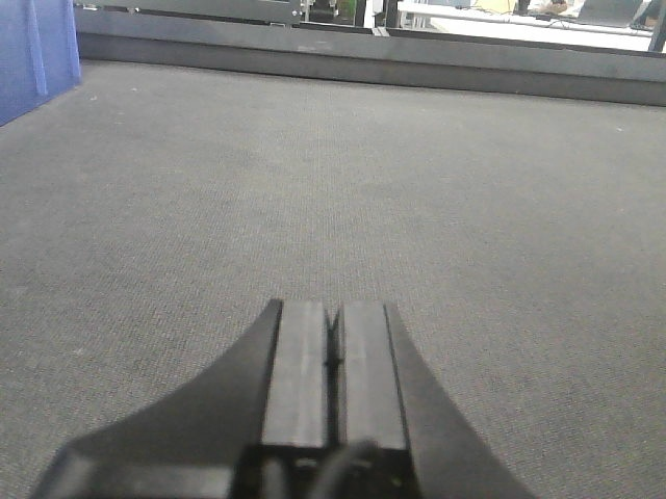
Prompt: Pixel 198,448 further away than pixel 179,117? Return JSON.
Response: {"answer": false}

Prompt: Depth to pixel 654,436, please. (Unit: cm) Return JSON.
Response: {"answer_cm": 24.7}

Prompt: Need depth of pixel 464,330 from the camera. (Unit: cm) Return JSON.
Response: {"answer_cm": 31.3}

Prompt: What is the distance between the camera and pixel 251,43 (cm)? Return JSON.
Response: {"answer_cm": 121.1}

